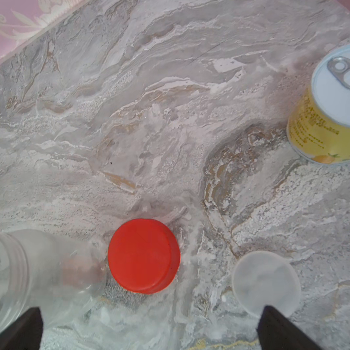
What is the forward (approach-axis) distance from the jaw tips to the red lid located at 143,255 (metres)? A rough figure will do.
0.10
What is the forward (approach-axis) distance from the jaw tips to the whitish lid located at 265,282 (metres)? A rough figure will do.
0.09
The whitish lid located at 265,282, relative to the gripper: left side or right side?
right
